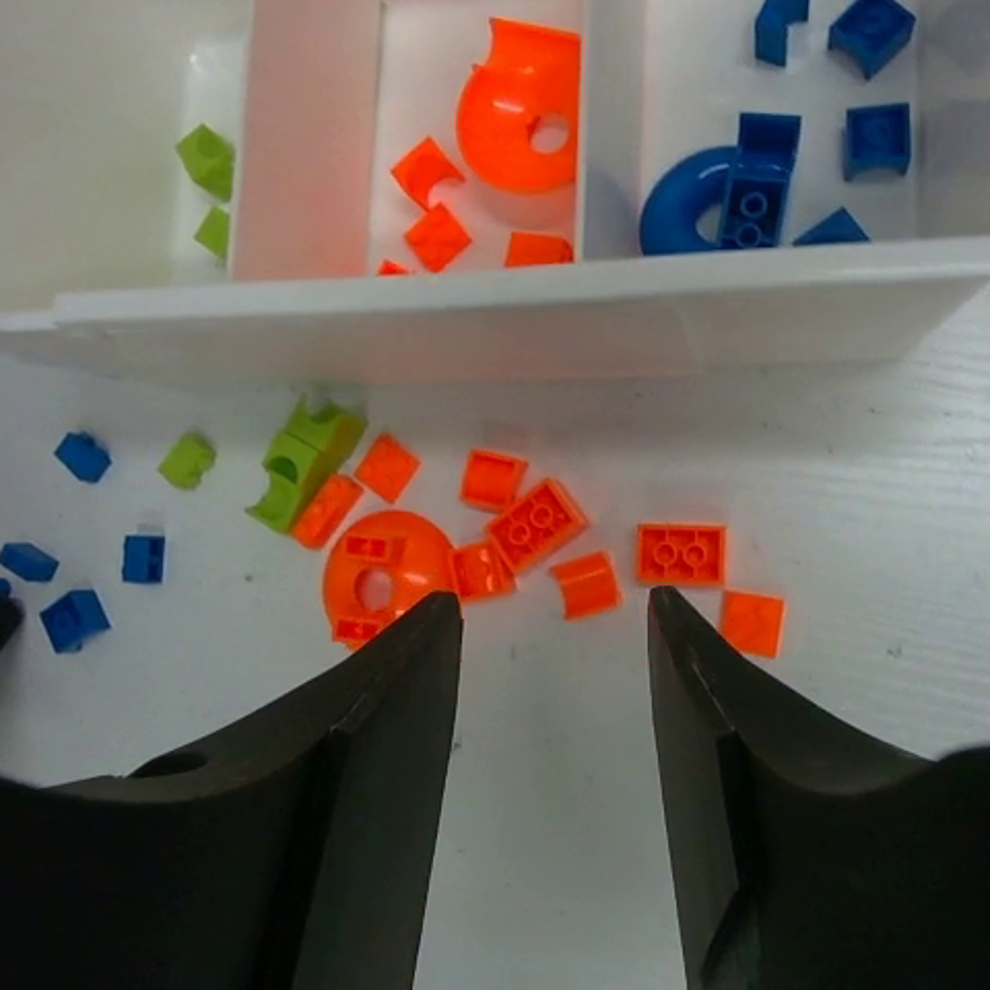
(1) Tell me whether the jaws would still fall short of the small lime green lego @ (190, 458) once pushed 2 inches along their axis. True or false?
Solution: true
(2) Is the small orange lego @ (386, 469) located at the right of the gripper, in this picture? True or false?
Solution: false
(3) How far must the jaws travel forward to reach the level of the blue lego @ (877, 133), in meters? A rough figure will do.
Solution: 0.13 meters more.
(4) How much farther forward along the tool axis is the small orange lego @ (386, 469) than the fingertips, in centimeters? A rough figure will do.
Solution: Around 9 centimeters to go.
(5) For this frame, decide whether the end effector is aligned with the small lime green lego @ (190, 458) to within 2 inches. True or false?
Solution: false
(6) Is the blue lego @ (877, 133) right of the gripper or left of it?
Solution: My answer: right.
